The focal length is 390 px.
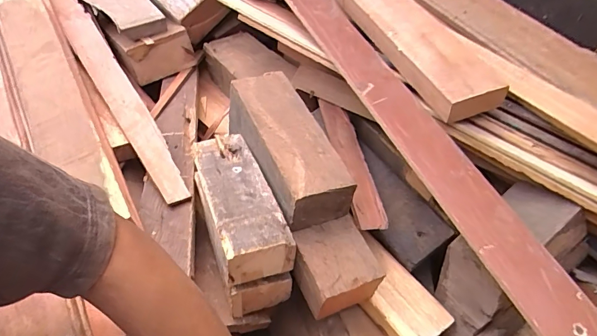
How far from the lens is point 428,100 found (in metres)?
0.494

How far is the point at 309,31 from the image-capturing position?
1.938ft

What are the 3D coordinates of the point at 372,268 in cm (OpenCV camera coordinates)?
(8.1, 11.2, 43.2)

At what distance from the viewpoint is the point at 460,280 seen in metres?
0.469

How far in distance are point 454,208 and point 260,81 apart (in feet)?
0.992

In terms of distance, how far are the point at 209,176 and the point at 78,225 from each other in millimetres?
237

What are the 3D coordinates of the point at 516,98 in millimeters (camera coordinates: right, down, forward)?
(256, -81, 482)

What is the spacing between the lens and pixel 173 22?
74.7 centimetres

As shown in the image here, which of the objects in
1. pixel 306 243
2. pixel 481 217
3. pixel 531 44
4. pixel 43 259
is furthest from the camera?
pixel 531 44

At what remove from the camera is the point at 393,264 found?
520mm

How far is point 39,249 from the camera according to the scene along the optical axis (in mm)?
221

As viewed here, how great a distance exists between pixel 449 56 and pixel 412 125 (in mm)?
104

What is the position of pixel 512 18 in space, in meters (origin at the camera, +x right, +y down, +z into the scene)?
(0.307, -0.214, 0.599)

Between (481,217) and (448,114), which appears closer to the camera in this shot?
(481,217)

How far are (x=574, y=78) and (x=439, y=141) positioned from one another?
0.206 meters

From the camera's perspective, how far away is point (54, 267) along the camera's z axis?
0.234 metres

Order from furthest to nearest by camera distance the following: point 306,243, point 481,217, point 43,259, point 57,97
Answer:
point 57,97
point 306,243
point 481,217
point 43,259

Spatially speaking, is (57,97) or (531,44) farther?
(531,44)

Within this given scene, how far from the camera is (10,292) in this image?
0.241 meters

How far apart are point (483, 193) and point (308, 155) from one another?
0.189 meters

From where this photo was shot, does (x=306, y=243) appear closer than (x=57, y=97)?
Yes

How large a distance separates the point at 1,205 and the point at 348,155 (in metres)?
0.411

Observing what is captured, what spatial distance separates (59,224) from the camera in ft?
0.748
